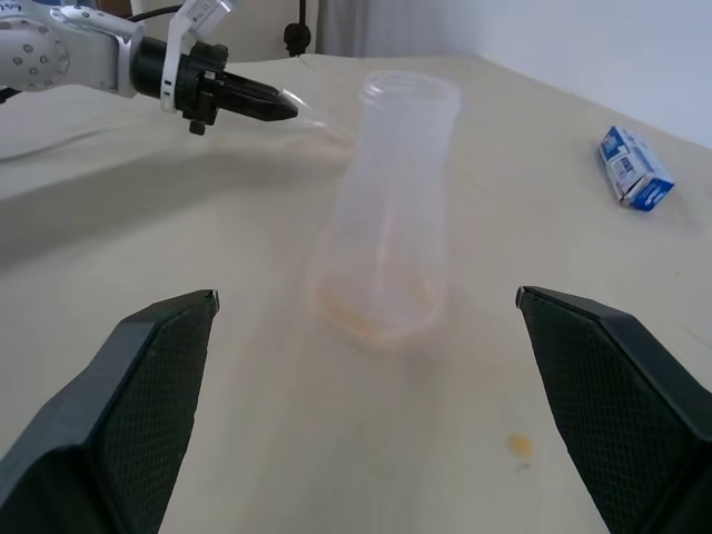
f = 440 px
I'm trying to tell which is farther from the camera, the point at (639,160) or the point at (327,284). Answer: point at (639,160)
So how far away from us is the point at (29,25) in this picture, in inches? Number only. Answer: 11.5
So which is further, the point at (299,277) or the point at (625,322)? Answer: point at (299,277)
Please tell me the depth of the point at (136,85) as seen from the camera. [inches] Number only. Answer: 13.4
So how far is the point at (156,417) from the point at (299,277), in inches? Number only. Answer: 8.3
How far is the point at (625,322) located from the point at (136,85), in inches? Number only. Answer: 14.8
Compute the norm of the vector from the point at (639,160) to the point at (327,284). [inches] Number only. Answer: 13.3
